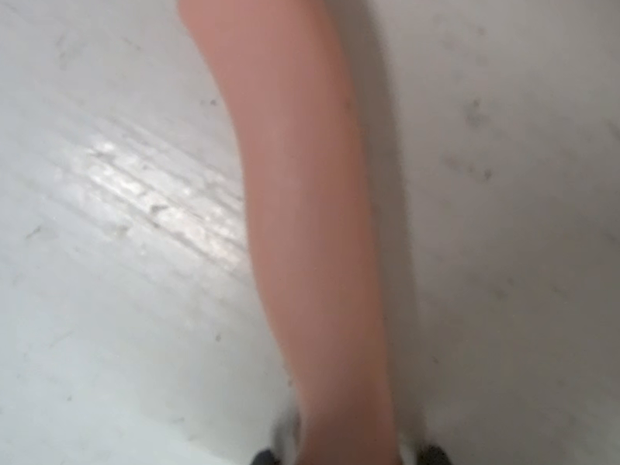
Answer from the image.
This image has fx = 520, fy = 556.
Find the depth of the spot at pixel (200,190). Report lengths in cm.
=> 7.8 cm.
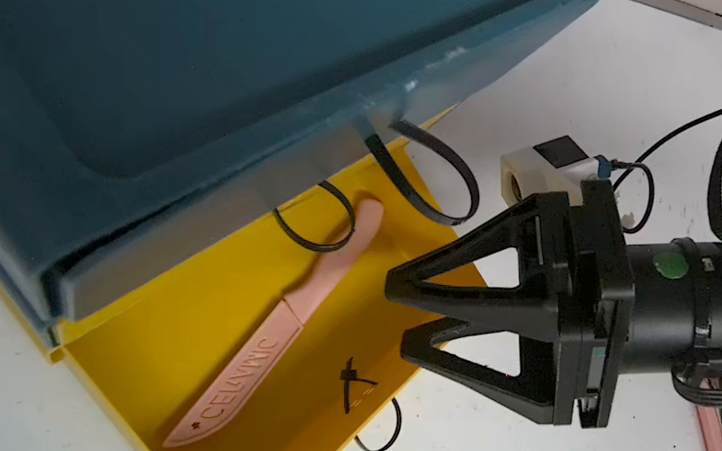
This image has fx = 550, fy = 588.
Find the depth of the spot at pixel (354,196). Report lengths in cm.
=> 37.6 cm.
